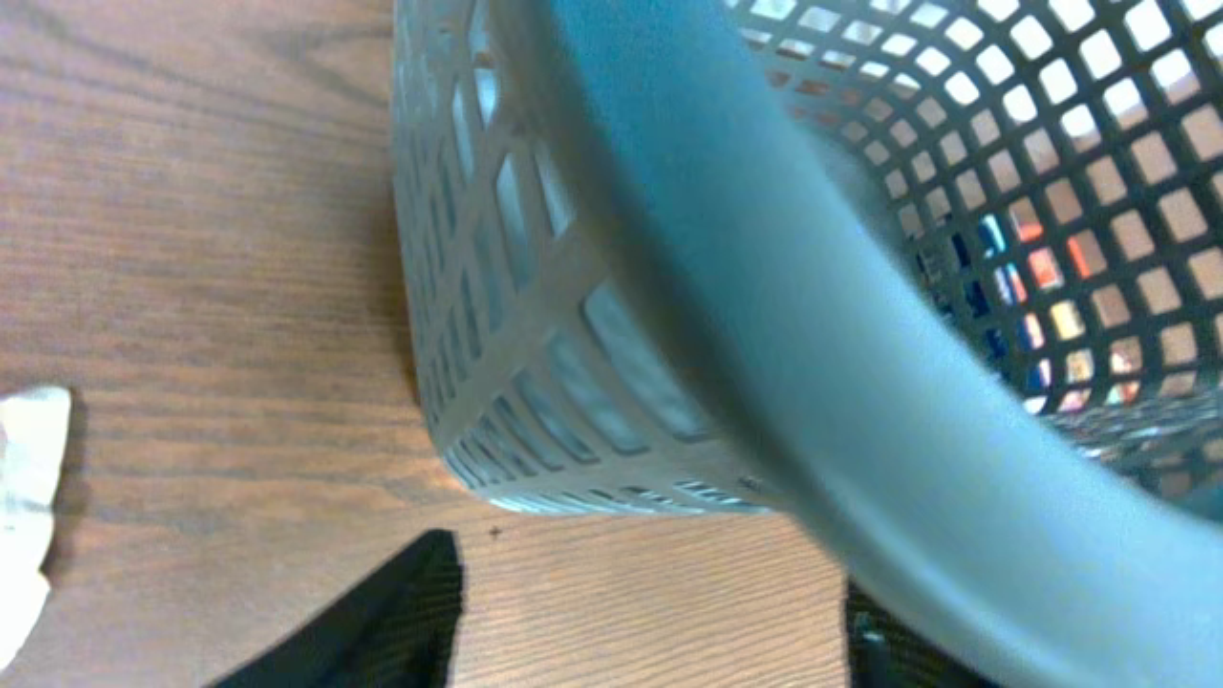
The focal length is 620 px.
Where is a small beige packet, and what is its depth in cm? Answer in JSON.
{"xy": [35, 409], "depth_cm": 21.8}
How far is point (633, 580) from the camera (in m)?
0.32
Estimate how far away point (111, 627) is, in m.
0.22
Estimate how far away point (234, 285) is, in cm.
27.8
